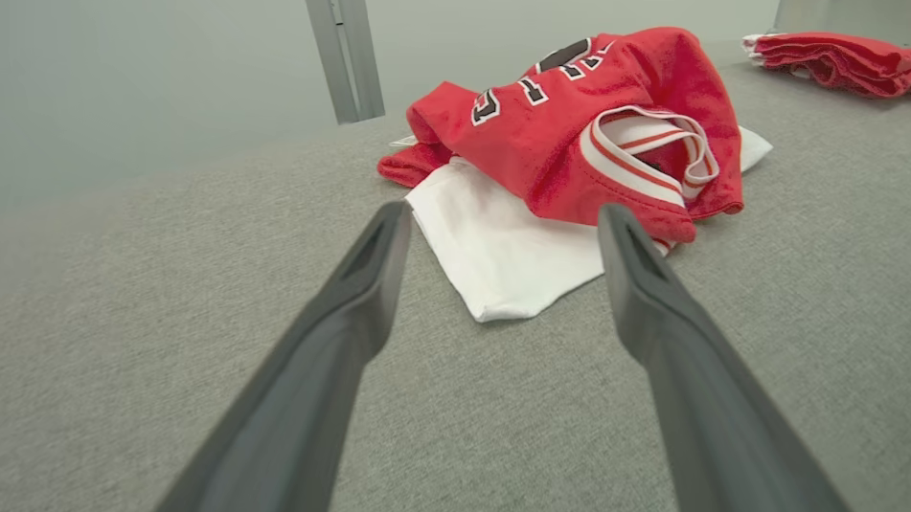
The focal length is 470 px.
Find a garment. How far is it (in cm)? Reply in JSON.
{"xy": [543, 126], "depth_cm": 26.4}
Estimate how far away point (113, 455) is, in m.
0.18
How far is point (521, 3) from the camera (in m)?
0.80
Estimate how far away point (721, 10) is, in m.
1.02
